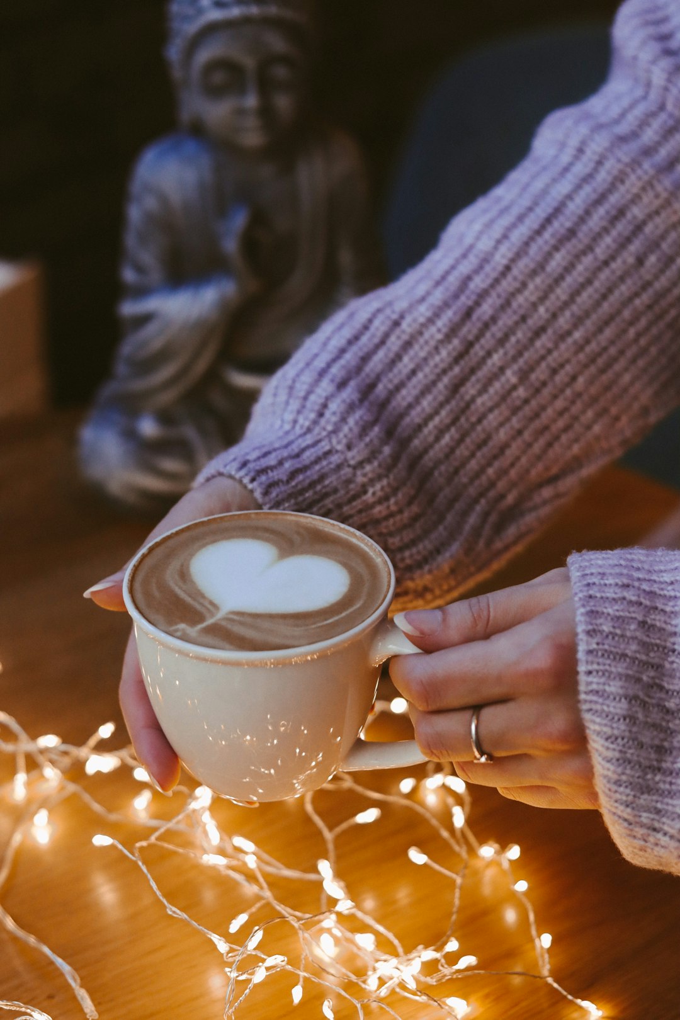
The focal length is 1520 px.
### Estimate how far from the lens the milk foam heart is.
22.3 in

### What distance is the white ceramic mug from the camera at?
20.9 in

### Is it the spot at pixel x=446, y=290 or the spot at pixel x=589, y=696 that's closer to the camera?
the spot at pixel x=589, y=696

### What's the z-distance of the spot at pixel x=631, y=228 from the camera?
28.5 in

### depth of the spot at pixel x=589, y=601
22.0 in

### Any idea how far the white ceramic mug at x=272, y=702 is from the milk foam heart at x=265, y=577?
2.2 in

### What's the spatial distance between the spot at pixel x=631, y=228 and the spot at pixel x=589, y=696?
10.6 in

